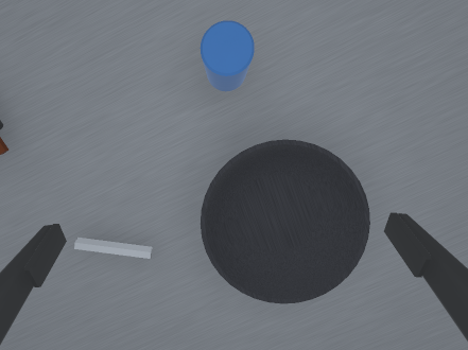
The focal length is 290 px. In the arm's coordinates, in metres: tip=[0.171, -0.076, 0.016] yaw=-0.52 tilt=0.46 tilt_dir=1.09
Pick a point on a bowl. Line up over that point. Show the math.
Bowl: at (284, 222)
Where the gripper would land: (223, 180)
Gap right in the image ≈ 0.044 m
Gap up in the image ≈ -0.035 m
Image right, in the arm's axes = (cos(yaw), sin(yaw)) = (cos(-0.52), sin(-0.52)) = (0.868, -0.497)
Image up, in the arm's axes = (-sin(yaw), cos(yaw)) = (0.497, 0.868)
Move = gap right × image right + gap up × image up = 0.044 × (0.868, -0.497) + (-0.035) × (0.497, 0.868) = (0.021, -0.052) m
Goal = tip + move = (0.171, -0.076) + (0.021, -0.052) = (0.192, -0.128) m
Distance to move = √(0.021² + (-0.052)²) = 0.056 m
Lined up before the move (within 0.02 m)? 0.056 ≥ 0.02, so no
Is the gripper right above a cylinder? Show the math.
Cylinder: at (227, 54)
Where the gripper would land: (223, 180)
Gap right in the image ≈ 0.005 m
Gap up in the image ≈ 0.072 m
Image right, in the arm's axes = (cos(yaw), sin(yaw)) = (cos(-0.52), sin(-0.52)) = (0.868, -0.497)
Image up, in the arm's axes = (-sin(yaw), cos(yaw)) = (0.497, 0.868)
Move = gap right × image right + gap up × image up = 0.005 × (0.868, -0.497) + 0.072 × (0.497, 0.868) = (0.040, 0.060) m
Goal = tip + move = (0.171, -0.076) + (0.040, 0.060) = (0.211, -0.016) m
Distance to move = √(0.040² + 0.060²) = 0.072 m
Lined up (within 0.02 m)? 0.072 ≥ 0.02, so no
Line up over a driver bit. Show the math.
Driver bit: at (114, 248)
Where the gripper would land: (223, 180)
Gap right in the image ≈ -0.082 m
Gap up in the image ≈ -0.050 m
Image right, in the arm's axes = (cos(yaw), sin(yaw)) = (cos(-0.52), sin(-0.52)) = (0.868, -0.497)
Image up, in the arm's axes = (-sin(yaw), cos(yaw)) = (0.497, 0.868)
Move = gap right × image right + gap up × image up = -0.082 × (0.868, -0.497) + (-0.050) × (0.497, 0.868) = (-0.096, -0.003) m
Goal = tip + move = (0.171, -0.076) + (-0.096, -0.003) = (0.075, -0.079) m
Distance to move = √((-0.096)² + (-0.003)²) = 0.096 m
Lined up before the move (within 0.02 m)? 0.096 ≥ 0.02, so no
